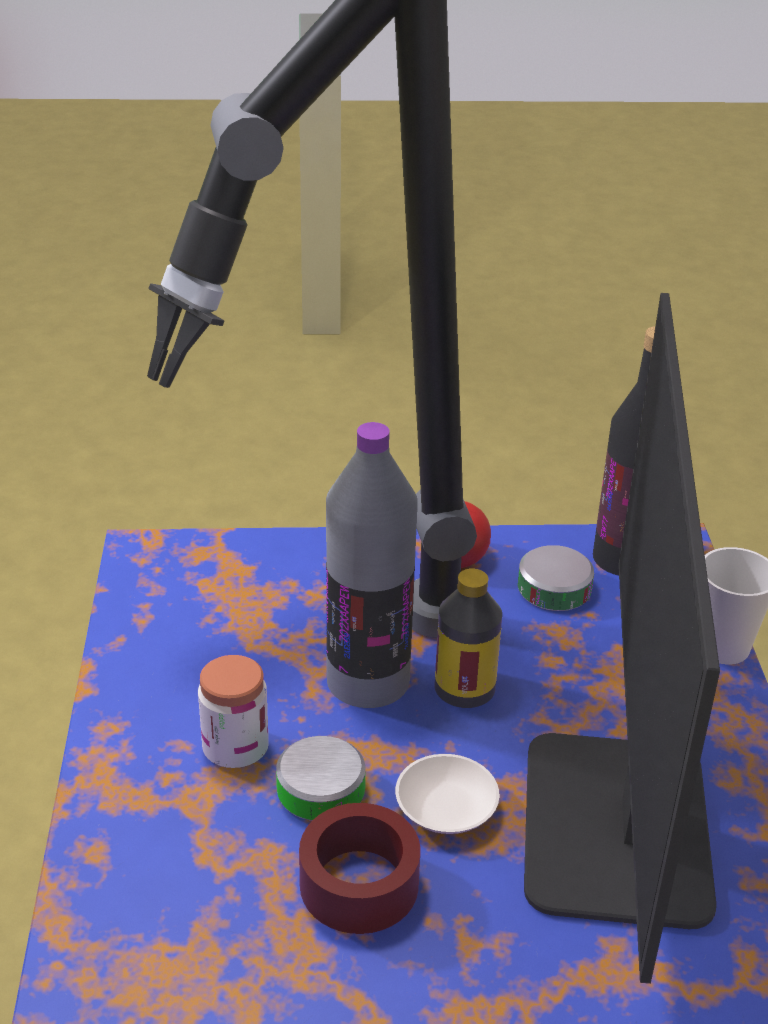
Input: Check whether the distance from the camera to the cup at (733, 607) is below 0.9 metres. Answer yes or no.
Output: No
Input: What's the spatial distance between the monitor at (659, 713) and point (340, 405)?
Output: Approx. 2.7 metres
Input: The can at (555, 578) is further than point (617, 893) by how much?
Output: Approx. 0.3 metres
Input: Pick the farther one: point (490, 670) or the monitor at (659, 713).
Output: Point (490, 670)
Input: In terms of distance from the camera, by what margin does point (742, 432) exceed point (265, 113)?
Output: Approx. 2.4 metres
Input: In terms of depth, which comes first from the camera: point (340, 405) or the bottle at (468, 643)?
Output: The bottle at (468, 643)
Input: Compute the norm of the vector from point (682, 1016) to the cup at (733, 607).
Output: Approx. 0.4 metres
